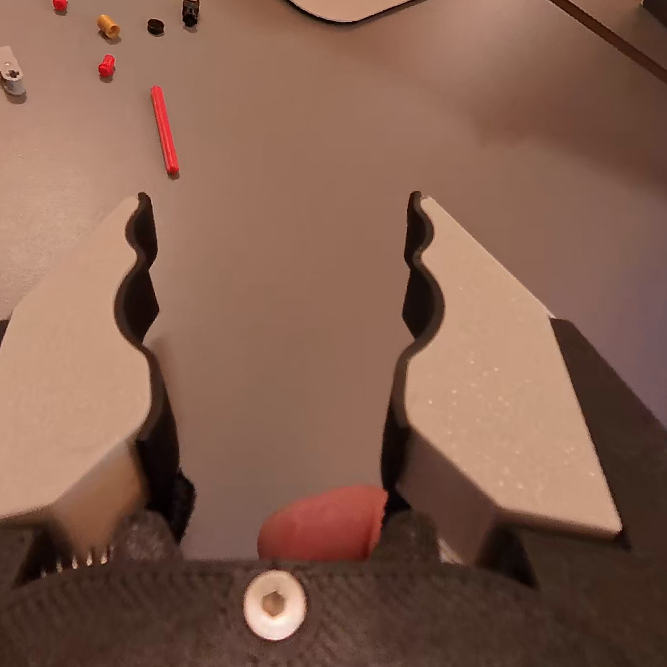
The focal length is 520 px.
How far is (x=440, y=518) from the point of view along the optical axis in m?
0.077

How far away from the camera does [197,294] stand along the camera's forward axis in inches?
7.15

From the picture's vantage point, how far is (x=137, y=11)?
0.738 feet

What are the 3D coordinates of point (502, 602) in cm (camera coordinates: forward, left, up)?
(5.7, -1.5, -2.5)

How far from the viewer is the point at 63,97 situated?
19.2cm

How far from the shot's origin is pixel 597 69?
1.138 feet

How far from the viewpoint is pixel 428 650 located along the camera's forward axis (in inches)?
2.09

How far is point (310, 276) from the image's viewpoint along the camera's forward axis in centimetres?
20.2

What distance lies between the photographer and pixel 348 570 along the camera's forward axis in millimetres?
58

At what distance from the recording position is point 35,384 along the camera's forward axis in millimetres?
75
